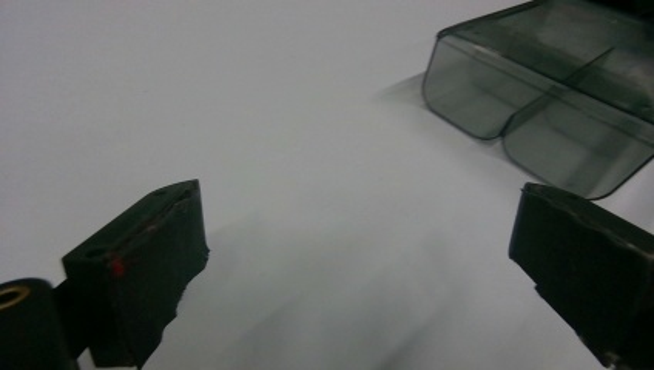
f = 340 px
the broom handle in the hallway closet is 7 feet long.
**Question:** Depth check: which is nearer the camera, the surface at (608,53) or the surface at (435,353)?
**Answer:** surface at (435,353)

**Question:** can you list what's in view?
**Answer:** clear grey divided container, white surface, dark gripper jaws

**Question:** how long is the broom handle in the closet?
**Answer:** the broom handle is 7 feet long.

**Question:** How far does the surface at (380,319) sit from the box located at (542,100)? Answer in cm.
**Answer:** 14

**Question:** Give the depth of the surface at (124,113) relative to the camera. Answer in cm.
**Answer:** 19

**Question:** What's the camera's distance to the box located at (542,100)? Answer in cm.
**Answer:** 17

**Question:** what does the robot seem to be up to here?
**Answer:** not clear, maybe moving over a table

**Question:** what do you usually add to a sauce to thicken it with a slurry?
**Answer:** cornstarch mixed with cold water

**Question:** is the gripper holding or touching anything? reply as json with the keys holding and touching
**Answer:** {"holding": null, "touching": null}

